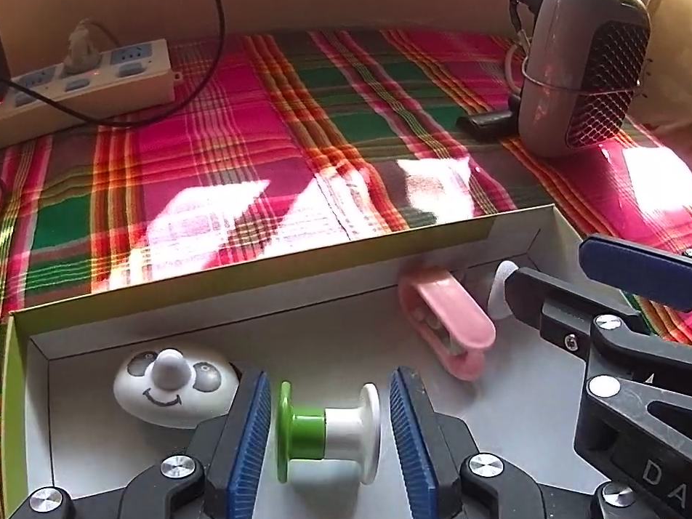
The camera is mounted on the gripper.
Suppose the power strip is rotated so it points at the pink clip. Does it then point left or right in the camera's view? -> right
If a depth image from this camera shows near things brighter, would the power strip appear darker than the pink clip? -> yes
Shove the power strip away from the pink clip: does it go right or left in this picture? -> left
If the pink clip and the power strip swapped places, would the pink clip end up closer to the camera than it is now? -> no
